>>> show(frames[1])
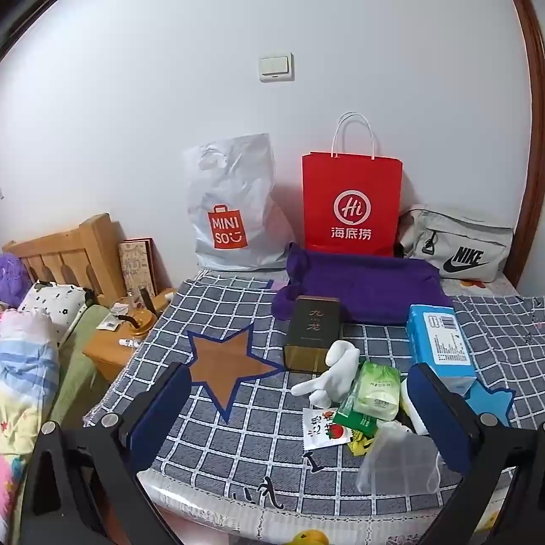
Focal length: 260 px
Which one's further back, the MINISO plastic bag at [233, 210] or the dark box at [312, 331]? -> The MINISO plastic bag is further away.
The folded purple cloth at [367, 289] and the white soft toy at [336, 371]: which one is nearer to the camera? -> The white soft toy.
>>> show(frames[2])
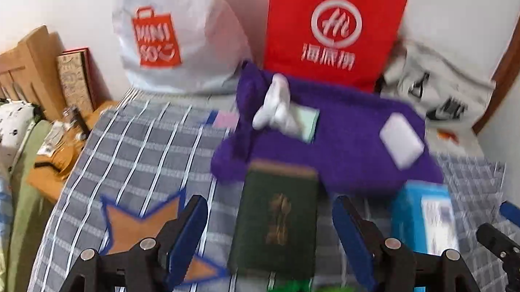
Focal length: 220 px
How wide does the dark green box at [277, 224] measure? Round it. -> Just about 8 centimetres.
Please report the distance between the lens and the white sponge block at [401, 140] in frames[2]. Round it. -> Approximately 34 centimetres.
